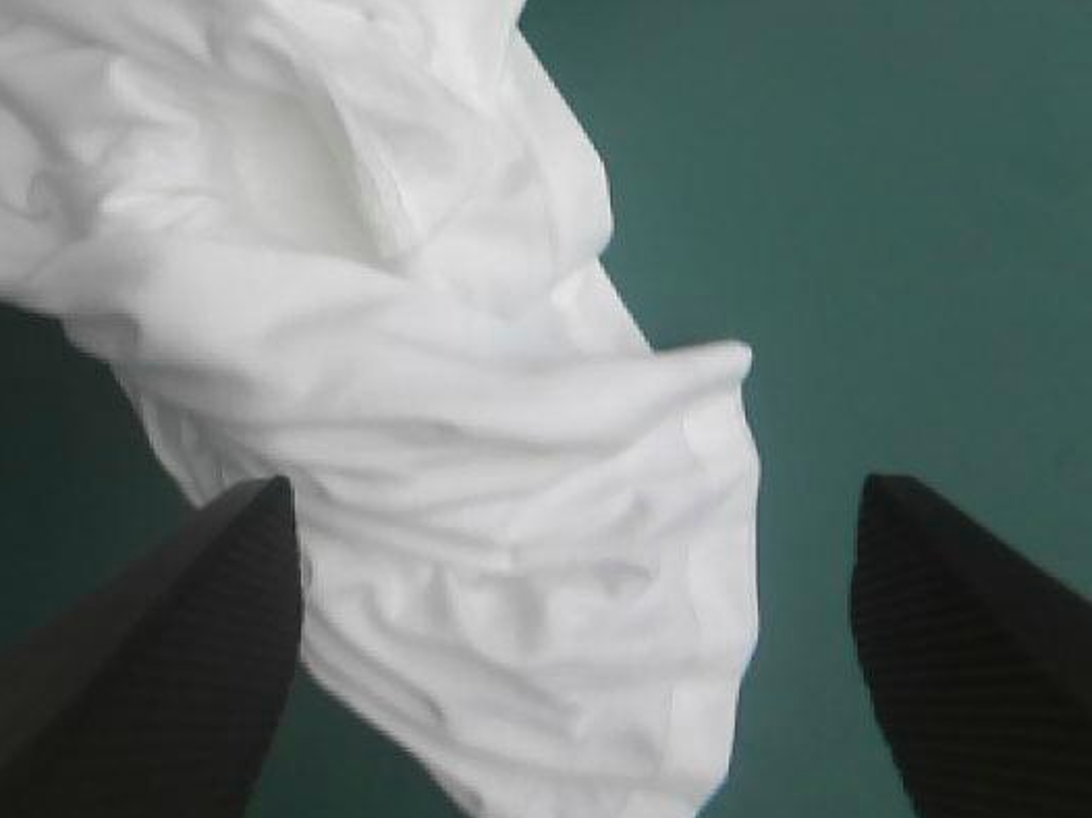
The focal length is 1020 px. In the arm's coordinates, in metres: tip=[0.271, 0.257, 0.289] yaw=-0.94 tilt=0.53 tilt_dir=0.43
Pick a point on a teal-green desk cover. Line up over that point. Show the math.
Teal-green desk cover: pixel (895, 77)
Spot straight below the gripper: (482, 482)
Error right in the picture ≈ 0.139 m
Error up in the picture ≈ 0.139 m
Picture right, in the arm's axes = (cos(yaw), sin(yaw)) = (cos(-0.94), sin(-0.94)) = (0.590, -0.808)
Picture up, in the arm's axes = (-sin(yaw), cos(yaw)) = (0.808, 0.590)
Move = error right × picture right + error up × picture up = 0.139 × (0.590, -0.808) + 0.139 × (0.808, 0.590) = (0.194, -0.030) m
Target = tip + move = (0.271, 0.257) + (0.194, -0.030) = (0.465, 0.227) m
Length of the move = √(0.194² + (-0.030)²) = 0.196 m
Lined up before moving (within 0.02 m)? 0.196 ≥ 0.02, so no
